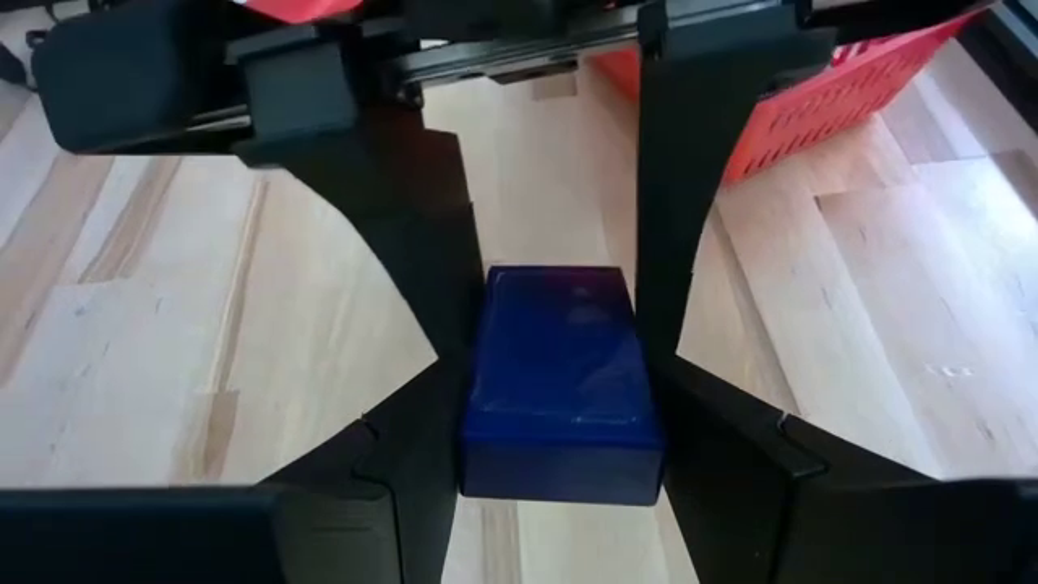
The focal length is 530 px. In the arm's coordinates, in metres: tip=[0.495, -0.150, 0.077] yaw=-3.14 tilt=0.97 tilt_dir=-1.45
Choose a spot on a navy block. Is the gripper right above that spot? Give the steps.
Navy block: at (565, 377)
Going straight down, the gripper lands at: (566, 377)
Gap right in the picture ≈ 0.001 m
Gap up in the picture ≈ -0.005 m
Picture right, in the arm's axes = (cos(yaw), sin(yaw)) = (cos(-3.14), sin(-3.14)) = (-1.000, -0.002)
Picture up, in the arm's axes = (-sin(yaw), cos(yaw)) = (0.002, -1.000)
Move = gap right × picture right + gap up × picture up = 0.001 × (-1.000, -0.002) + (-0.005) × (0.002, -1.000) = (-0.001, 0.005) m
Goal = tip + move = (0.495, -0.150) + (-0.001, 0.005) = (0.494, -0.145) m
Distance to move = √((-0.001)² + 0.005²) = 0.005 m
Lined up (within 0.02 m)? 0.005 < 0.02, so yes
